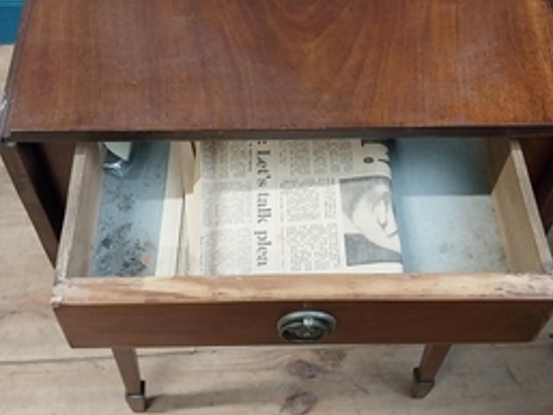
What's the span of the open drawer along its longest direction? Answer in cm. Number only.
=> 41.5
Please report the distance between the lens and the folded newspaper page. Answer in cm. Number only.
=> 109.2
